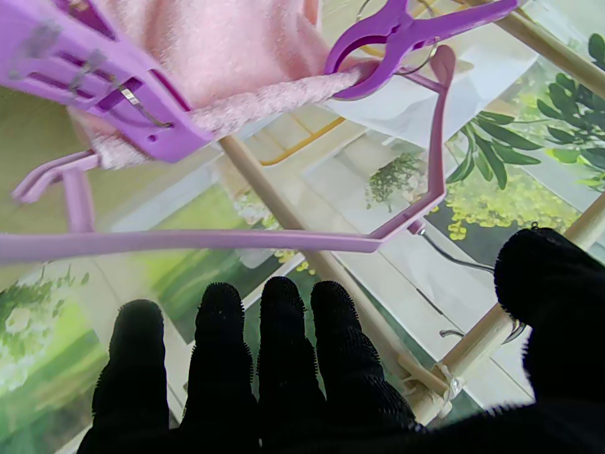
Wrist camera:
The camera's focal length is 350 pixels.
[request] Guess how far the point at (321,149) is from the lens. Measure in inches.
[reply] I'd estimate 21.0 in.
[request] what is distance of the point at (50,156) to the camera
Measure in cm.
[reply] Approximately 34.8 cm.
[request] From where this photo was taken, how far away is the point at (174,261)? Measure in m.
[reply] About 0.476 m.
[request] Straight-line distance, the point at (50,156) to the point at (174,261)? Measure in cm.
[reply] Approximately 19.1 cm.
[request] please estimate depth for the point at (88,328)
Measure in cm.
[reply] That's 45.0 cm.
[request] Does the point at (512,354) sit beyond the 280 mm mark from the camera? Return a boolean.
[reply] True
